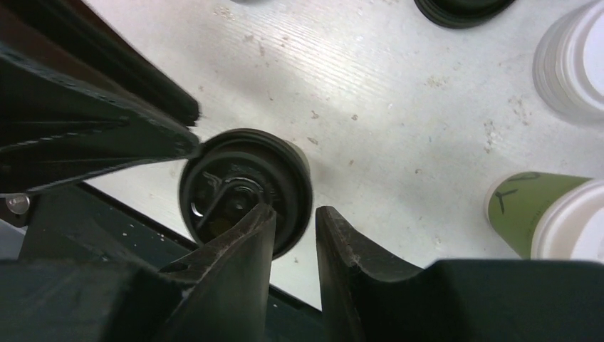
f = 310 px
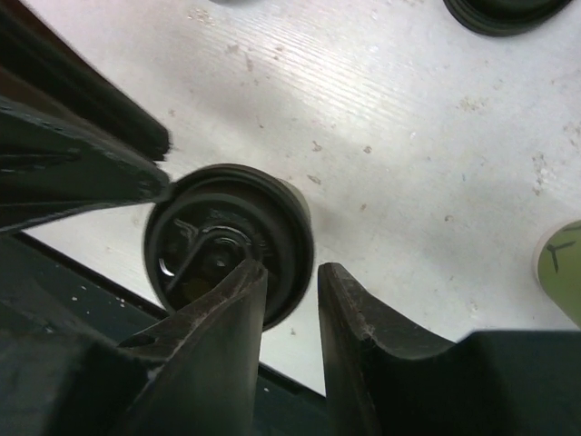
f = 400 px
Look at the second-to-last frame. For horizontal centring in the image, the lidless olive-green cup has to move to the left.
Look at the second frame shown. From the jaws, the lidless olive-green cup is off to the right as seen in the photo.
